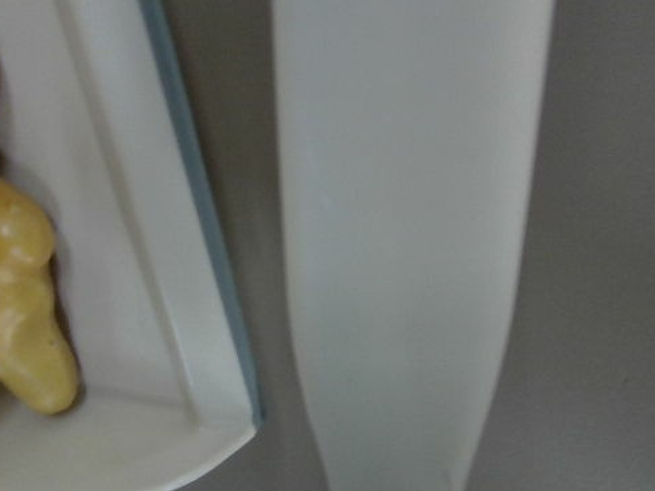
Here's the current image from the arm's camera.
larger camera distance point column 249, row 338 or point column 596, row 43:
point column 249, row 338
larger camera distance point column 569, row 300 or point column 153, row 388:
point column 153, row 388
viewer distance to point column 75, row 377:
28.6 centimetres
